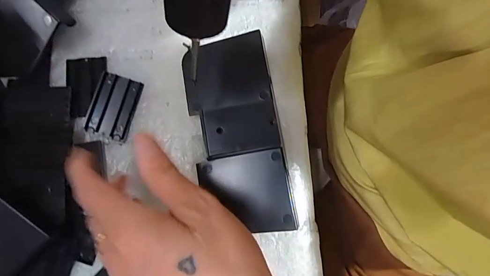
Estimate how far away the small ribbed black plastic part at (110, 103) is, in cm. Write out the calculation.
Edges: (123, 77), (103, 138)
Physical span ≈ 5.6 cm
Span in pixels = √((123 - 103)² + (138 - 77)²) = 64 px
Focal length ≈ 310 px
Depth = focal length × physical span / span in pixels = 310 × 5.6 / 64 = 27.1 cm
